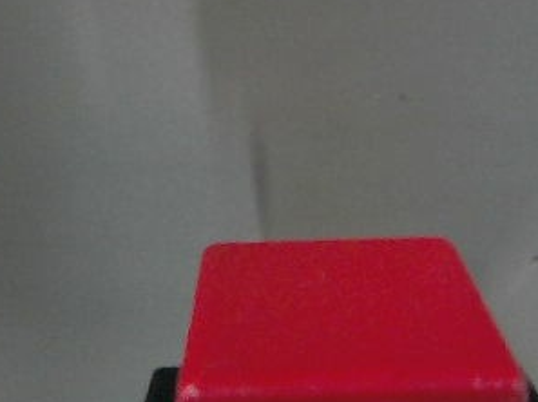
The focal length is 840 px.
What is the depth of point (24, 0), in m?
0.17
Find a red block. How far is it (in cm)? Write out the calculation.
Location: (350, 397)
Edges: (180, 390), (526, 390)
Size in pixels = 526 - 180 = 346 px
Actual size ≈ 5.0 cm
Distance from the camera = focal length · actual size / size in pixels = 840 · 5.0 / 346 = 12.1 cm
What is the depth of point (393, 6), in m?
0.18
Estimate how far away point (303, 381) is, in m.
0.12
